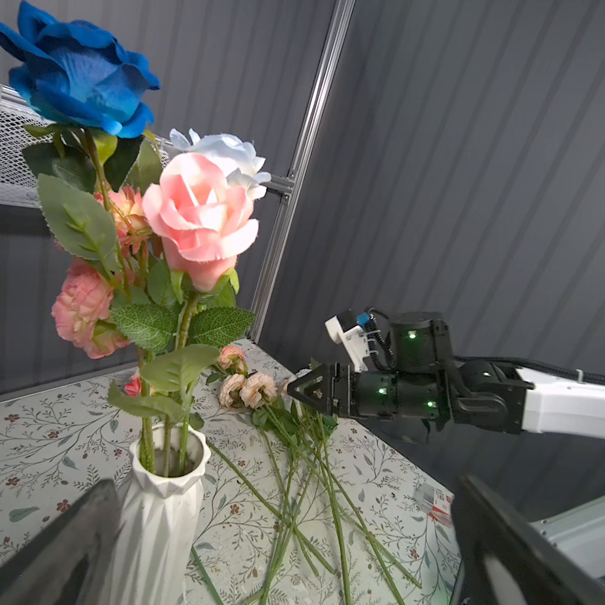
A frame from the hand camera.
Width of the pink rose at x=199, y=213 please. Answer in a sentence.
It's about 0.056 meters across.
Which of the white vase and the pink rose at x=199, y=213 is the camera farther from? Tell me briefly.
Looks like the white vase.
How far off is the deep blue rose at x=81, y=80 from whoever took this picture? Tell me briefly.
Roughly 0.174 meters.
